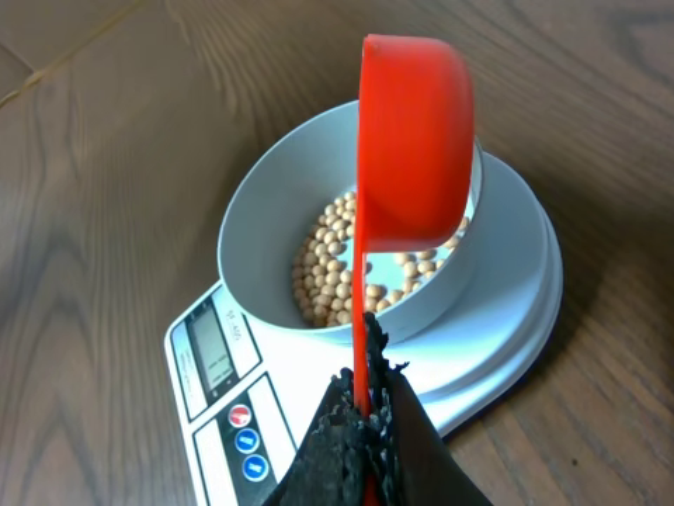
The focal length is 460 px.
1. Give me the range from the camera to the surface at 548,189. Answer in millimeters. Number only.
246
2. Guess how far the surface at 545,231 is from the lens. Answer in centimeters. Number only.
19.3
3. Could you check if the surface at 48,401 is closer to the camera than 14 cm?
No.
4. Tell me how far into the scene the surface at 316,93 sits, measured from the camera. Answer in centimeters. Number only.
39.6
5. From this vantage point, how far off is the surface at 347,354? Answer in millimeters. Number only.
208
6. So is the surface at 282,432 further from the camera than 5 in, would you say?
Yes.
